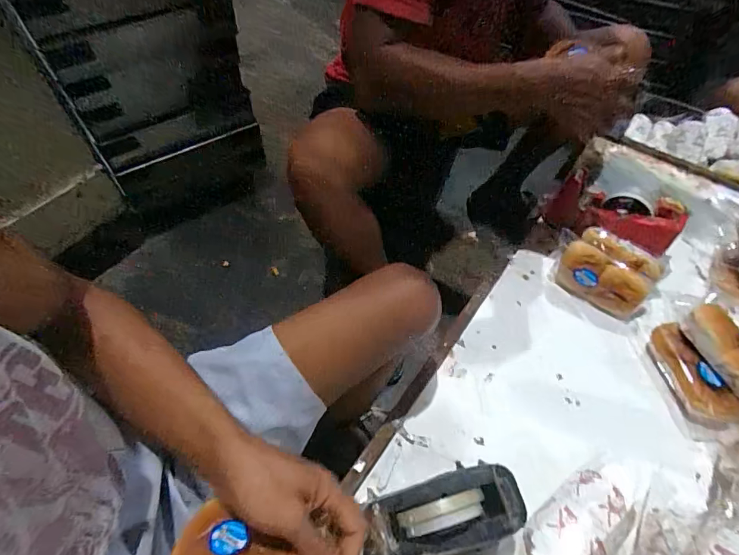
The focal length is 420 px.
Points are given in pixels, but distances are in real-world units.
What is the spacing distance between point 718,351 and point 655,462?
171mm

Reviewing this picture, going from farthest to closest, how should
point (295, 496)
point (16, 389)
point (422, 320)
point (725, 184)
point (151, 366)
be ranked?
point (725, 184) → point (422, 320) → point (151, 366) → point (295, 496) → point (16, 389)

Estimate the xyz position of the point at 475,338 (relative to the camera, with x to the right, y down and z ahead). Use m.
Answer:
(0.167, 0.095, 0.656)

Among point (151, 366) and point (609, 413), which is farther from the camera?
point (609, 413)

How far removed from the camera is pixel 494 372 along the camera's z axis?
0.630m

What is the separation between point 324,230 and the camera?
691 mm

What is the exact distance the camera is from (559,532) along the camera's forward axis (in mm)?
481

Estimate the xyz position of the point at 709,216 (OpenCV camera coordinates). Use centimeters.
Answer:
(66.5, -12.0, 81.9)

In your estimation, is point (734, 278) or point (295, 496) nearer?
point (295, 496)

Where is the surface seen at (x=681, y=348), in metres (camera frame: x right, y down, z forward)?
(0.453, 0.103, 0.608)

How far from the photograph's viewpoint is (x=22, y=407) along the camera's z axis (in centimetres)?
24.8

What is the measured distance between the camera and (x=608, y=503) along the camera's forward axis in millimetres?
482

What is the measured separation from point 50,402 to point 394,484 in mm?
403

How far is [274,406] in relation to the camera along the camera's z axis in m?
0.444

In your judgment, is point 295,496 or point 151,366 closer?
point 295,496

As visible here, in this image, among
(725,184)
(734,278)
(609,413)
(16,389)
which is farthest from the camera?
(725,184)

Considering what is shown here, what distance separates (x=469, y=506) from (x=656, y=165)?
0.814m

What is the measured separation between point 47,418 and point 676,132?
1288mm

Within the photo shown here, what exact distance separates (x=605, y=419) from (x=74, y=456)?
2.050ft

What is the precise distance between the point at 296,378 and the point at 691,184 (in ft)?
2.904

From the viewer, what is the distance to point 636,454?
1.843ft

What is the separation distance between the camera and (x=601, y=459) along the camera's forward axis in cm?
55.9

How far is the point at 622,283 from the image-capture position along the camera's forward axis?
65.4cm
